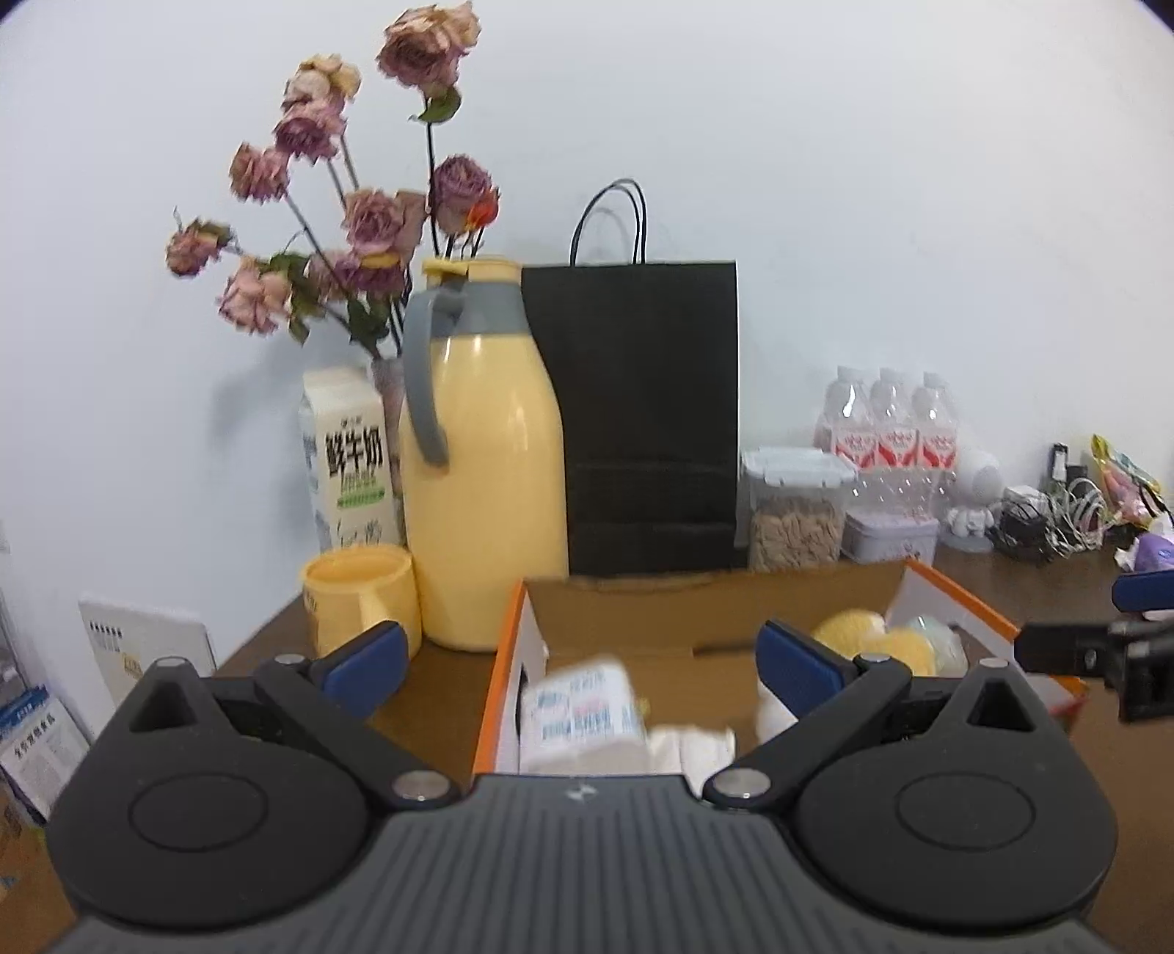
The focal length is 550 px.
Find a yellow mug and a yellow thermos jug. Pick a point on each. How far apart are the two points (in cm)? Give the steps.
Yellow mug: pixel (360, 595), depth ≈ 37.2 cm
Yellow thermos jug: pixel (477, 476), depth ≈ 40.7 cm
Gap across the image ≈ 12.0 cm
Depth gap = 40.7 − 37.2 = 3.5 cm
Distance = √(gap across the image² + depth gap²) = √(12.0² + 3.5²) = 12.5 cm
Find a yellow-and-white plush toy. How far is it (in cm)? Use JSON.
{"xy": [859, 635], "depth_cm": 30.2}
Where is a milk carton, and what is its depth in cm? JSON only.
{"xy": [345, 461], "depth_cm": 49.3}
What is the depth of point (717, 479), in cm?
54.2
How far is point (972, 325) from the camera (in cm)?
59.2
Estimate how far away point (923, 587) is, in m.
0.382
